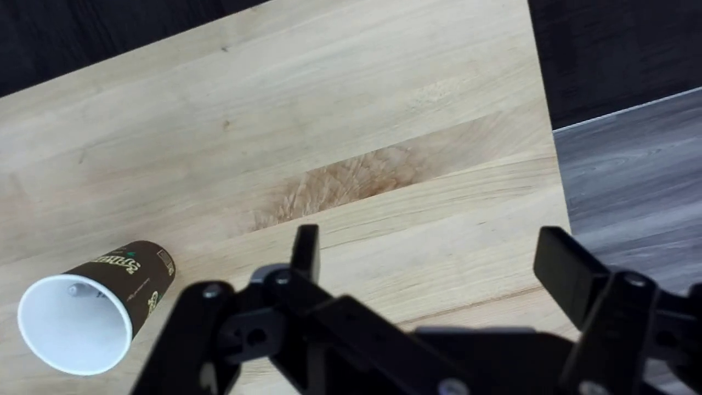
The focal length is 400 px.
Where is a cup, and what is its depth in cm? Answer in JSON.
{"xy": [86, 308], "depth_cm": 36.4}
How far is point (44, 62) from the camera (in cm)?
126.7
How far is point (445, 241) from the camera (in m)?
0.404
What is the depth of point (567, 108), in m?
1.215
